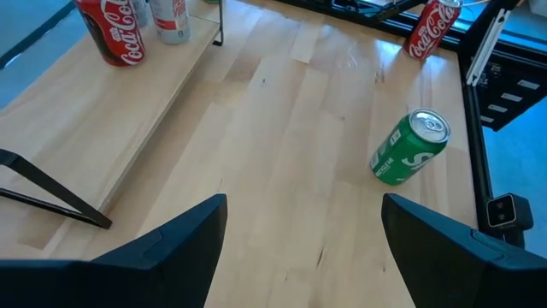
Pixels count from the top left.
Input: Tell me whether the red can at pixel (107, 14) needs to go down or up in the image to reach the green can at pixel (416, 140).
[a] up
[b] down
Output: [b]
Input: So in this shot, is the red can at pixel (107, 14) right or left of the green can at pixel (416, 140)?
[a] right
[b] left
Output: [b]
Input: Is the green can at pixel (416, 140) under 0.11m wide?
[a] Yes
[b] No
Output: [a]
